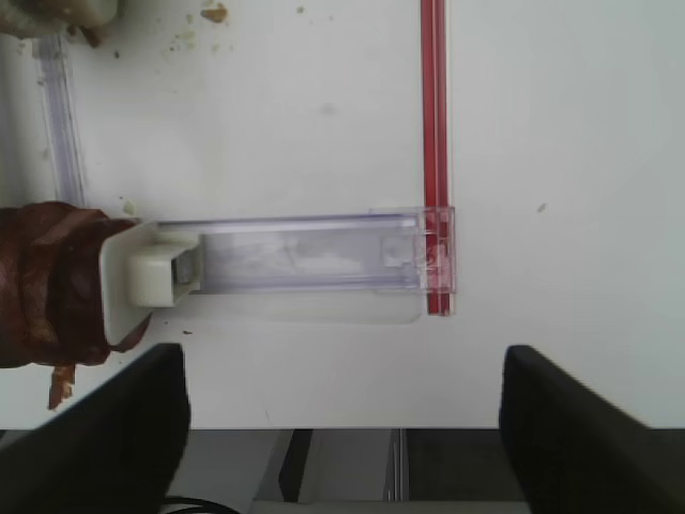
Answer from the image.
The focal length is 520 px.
From the lens, the surface at x=65, y=28 is about 225 millimetres away.
From the lens, the meat patties near x=43, y=283 is about 177 millimetres away.
From the lens, the surface at x=512, y=50 is about 214 millimetres away.
From the lens, the surface at x=268, y=36 is about 220 millimetres away.
From the lens, the surface at x=319, y=414 is about 253 millimetres away.
From the lens, the surface at x=60, y=254 is about 181 millimetres away.
The surface at x=542, y=169 sits 223 millimetres from the camera.
